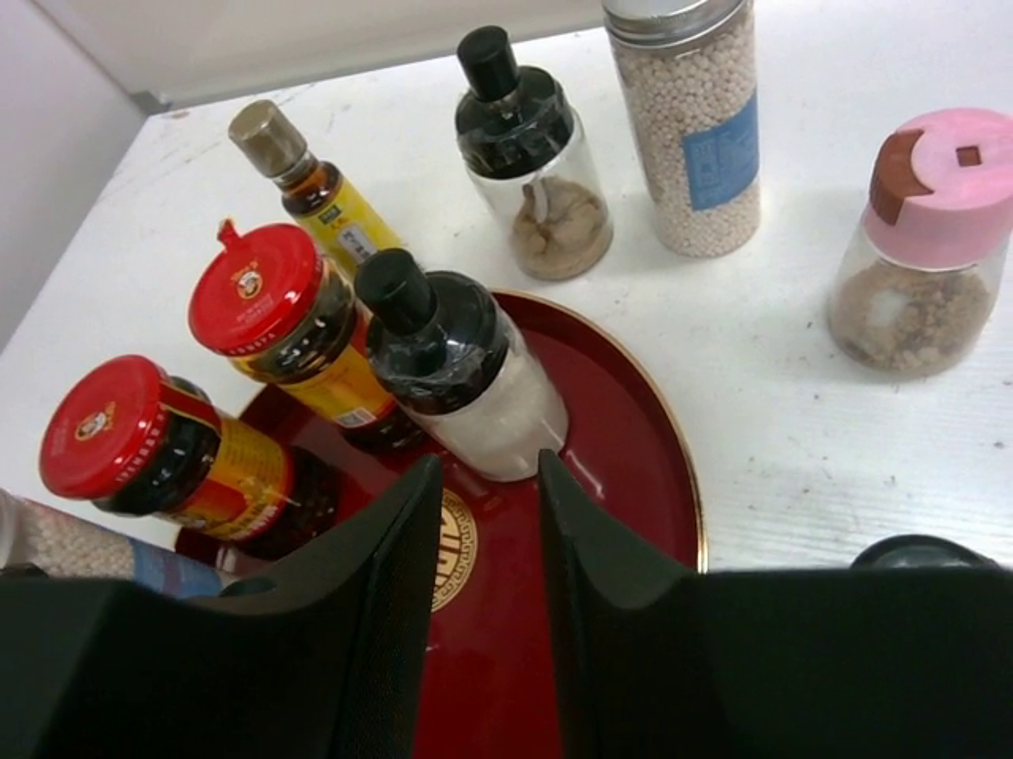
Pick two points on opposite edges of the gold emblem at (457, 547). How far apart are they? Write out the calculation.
Real size: about 5.2 cm
Edge pixels: (452, 600), (462, 499)
Size in the image = sqrt((462 - 452)^2 + (600 - 499)^2) = 101 px
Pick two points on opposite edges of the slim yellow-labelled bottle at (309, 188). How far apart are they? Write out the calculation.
Real size: about 3.5 cm
Edge pixels: (286, 211), (333, 166)
Size in the image = sqrt((333 - 286)^2 + (211 - 166)^2) = 65 px
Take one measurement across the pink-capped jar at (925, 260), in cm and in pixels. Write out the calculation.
Real size: about 11.2 cm
Edge pixels: (889, 370), (976, 109)
Size in the image = sqrt((976 - 889)^2 + (370 - 109)^2) = 275 px
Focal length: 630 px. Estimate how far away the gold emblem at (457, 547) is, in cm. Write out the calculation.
Distance from the camera = focal length * real size / size in the image = 630 * 5.2 / 101 = 32.4 cm
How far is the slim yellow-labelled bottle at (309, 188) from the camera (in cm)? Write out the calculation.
Distance from the camera = focal length * real size / size in the image = 630 * 3.5 / 65 = 33.9 cm
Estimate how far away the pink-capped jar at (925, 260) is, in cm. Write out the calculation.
Distance from the camera = focal length * real size / size in the image = 630 * 11.2 / 275 = 25.7 cm
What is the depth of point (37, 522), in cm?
22.1
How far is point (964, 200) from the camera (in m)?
0.202
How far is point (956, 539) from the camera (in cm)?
25.1
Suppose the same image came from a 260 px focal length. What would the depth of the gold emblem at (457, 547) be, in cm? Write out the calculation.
Distance from the camera = focal length * real size / size in the image = 260 * 5.2 / 101 = 13.4 cm
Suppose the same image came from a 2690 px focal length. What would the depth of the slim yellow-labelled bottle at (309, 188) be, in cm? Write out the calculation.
Distance from the camera = focal length * real size / size in the image = 2690 * 3.5 / 65 = 144.8 cm
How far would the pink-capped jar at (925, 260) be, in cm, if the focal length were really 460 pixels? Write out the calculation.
Distance from the camera = focal length * real size / size in the image = 460 * 11.2 / 275 = 18.7 cm
